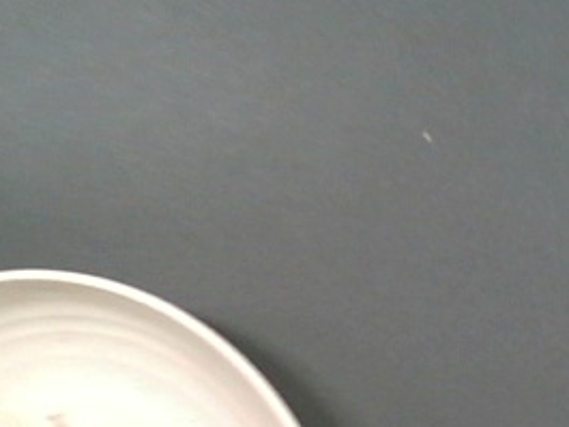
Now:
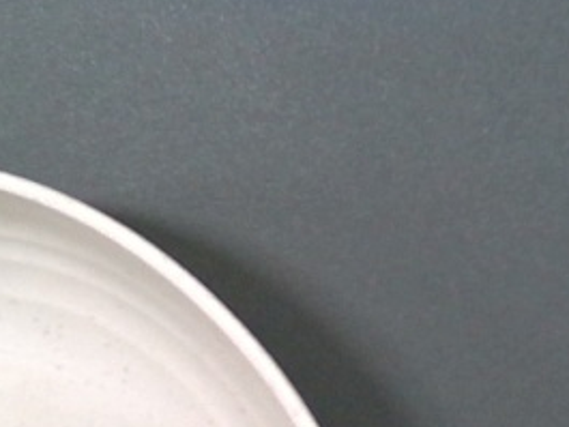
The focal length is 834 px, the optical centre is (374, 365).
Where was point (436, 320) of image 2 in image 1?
[397, 417]
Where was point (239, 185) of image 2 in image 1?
[285, 315]
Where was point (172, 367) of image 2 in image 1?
[225, 423]
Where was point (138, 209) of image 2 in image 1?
[216, 319]
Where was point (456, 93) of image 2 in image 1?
[427, 283]
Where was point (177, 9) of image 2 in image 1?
[262, 201]
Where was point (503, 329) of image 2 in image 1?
out of view
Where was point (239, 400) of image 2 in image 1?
out of view
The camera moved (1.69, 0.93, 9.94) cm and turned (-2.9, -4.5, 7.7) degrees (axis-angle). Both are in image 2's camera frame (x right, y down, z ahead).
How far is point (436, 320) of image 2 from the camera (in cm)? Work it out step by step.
In image 1: (397, 417)
Lens distortion: small
With the camera's turn undone = (397, 417) rotated by (2.9, 4.5, -7.7) degrees = (467, 367)
Shift in y = 367 - 320 = 47 px
Pixels from centre = 367 - 365 = 2 px
Depth = (focal length · move down - pixels from centre · move ahead) / shift = (834 · 0.93 - 2 · 9.94) / 47 = (775.62 - 19.88) / 47 = 755.74 / 47 = 16.1 cm
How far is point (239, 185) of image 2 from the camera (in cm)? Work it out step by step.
In image 1: (285, 315)
Lens distortion: small
With the camera's turn undone = (285, 315) rotated by (2.9, 4.5, -7.7) degrees = (342, 281)
Shift in x = 342 - 239 = 103 px
Pixels from centre = 342 - 374 = -32 px
Depth = (focal length · move right - pixels from centre · move ahead) / shift = (834 · 1.69 - (-32) · 9.94) / 103 = (1409.46 - (-318.08)) / 103 = 1727.54 / 103 = 16.8 cm
